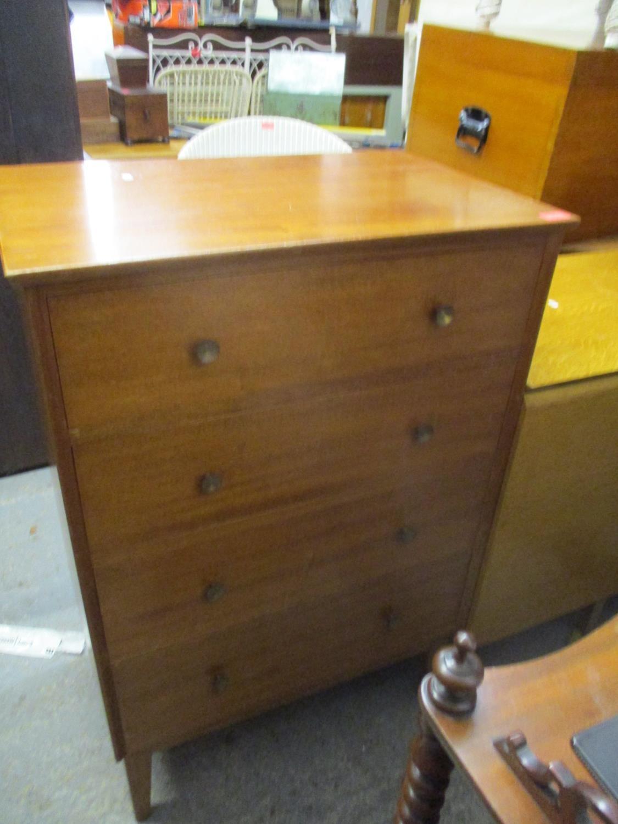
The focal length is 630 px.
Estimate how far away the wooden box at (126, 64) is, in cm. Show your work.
Opposite edges: (107, 67), (148, 67)
Real size ~ 14.0 cm
Apparent size = 148 - 107 = 41 px
Depth = focal length * real size / apparent size = 630 * 14.0 / 41 = 215.1 cm
